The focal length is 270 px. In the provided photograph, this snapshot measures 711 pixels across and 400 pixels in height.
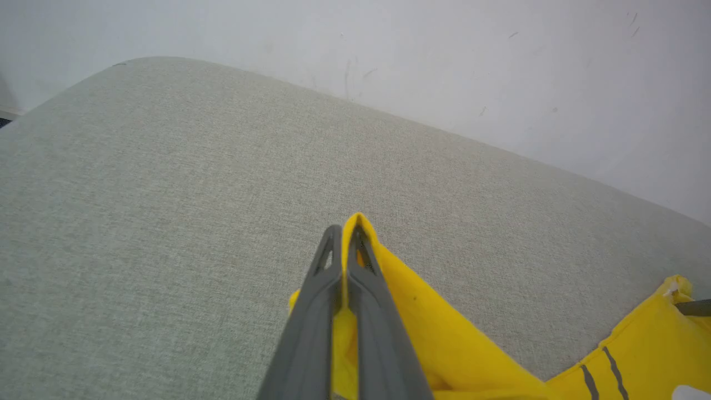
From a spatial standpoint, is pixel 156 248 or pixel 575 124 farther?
pixel 575 124

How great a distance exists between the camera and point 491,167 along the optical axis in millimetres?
316

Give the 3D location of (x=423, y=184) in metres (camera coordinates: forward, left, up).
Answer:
(0.259, -0.067, 0.008)

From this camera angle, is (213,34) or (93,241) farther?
(213,34)

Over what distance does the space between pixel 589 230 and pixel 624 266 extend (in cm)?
4.2

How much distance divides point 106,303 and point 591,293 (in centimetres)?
32.5

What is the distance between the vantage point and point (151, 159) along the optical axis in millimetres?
202

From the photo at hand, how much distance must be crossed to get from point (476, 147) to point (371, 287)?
0.325 metres

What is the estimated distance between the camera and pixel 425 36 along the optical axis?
0.442 m

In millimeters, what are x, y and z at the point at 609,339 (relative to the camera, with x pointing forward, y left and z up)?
(184, -183, -104)

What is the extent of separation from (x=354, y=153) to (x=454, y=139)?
15.5cm

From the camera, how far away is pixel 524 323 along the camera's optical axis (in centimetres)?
17.7

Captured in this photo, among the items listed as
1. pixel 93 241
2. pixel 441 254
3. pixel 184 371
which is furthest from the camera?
pixel 441 254

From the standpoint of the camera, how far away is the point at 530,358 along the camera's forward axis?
16.2cm

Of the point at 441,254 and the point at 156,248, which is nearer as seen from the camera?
the point at 156,248

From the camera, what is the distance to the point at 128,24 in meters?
0.475

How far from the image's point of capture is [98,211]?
0.163 meters

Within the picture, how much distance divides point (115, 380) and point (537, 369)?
221mm

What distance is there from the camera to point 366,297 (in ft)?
0.226

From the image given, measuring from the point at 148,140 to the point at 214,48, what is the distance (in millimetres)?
367

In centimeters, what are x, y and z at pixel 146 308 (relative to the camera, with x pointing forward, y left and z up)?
(13.4, 10.4, -5.8)

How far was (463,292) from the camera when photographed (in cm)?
18.2

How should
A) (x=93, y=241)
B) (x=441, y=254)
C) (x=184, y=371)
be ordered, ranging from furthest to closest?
(x=441, y=254)
(x=93, y=241)
(x=184, y=371)
